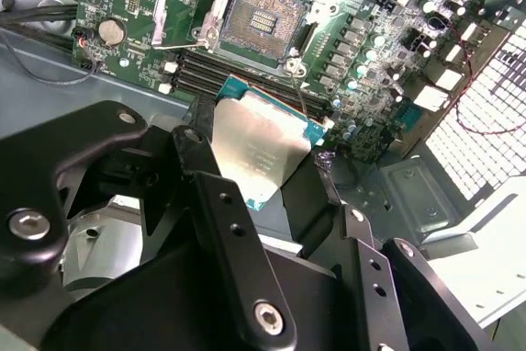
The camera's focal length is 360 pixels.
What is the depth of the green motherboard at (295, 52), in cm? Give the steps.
Actual size ≈ 30.6 cm
Opposite edges: (74, 52), (438, 52)
Apparent size = 438 − 74 = 364 px
Depth = focal length × actual size ÷ apparent size = 360 × 30.6 ÷ 364 = 30.3 cm
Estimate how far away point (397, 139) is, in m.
0.330
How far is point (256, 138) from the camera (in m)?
0.141
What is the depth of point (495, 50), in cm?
26.3
